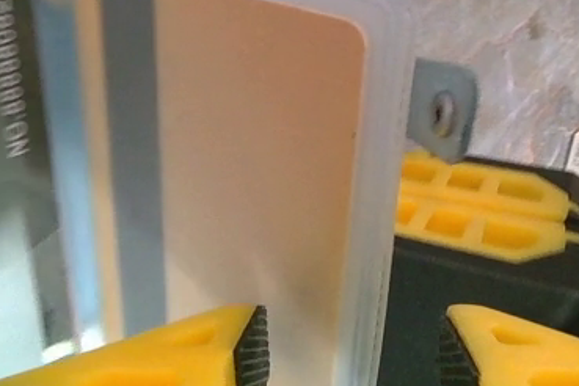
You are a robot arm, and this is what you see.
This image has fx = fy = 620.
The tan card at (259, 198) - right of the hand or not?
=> nope
